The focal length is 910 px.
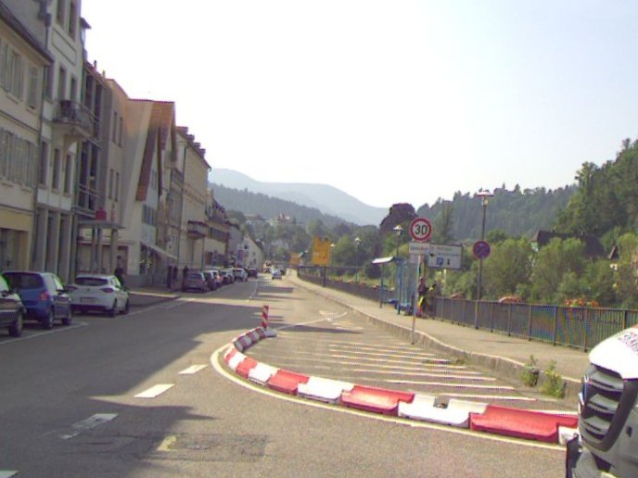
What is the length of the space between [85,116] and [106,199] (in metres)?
7.23

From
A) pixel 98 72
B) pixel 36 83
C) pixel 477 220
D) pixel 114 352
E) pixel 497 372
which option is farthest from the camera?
pixel 98 72

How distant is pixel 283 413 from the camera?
9.78m

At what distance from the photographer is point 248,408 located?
10.2m

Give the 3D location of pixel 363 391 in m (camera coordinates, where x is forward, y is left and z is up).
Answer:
(10.43, -0.50, -1.68)

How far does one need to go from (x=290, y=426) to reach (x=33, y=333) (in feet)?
44.4

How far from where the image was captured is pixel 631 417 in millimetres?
4303

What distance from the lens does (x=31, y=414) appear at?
9259 mm

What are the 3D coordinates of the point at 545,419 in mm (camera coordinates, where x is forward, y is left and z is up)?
(8620, -2161, -1655)

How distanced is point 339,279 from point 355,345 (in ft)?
192

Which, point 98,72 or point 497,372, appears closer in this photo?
point 497,372

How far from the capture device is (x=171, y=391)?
1108 centimetres

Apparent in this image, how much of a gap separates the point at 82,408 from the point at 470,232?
20.9 m

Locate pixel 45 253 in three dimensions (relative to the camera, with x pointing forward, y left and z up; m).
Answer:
(40.91, 12.18, -0.62)

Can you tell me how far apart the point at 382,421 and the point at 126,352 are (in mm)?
8844

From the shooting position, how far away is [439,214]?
2398 cm

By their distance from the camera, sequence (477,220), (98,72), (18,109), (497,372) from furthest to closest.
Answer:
(98,72), (18,109), (477,220), (497,372)

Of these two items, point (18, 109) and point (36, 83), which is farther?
point (36, 83)

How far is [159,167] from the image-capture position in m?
77.5

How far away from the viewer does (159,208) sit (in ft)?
258

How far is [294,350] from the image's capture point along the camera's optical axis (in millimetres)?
18504

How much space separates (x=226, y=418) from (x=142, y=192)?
59820mm

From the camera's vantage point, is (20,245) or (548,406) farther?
(20,245)
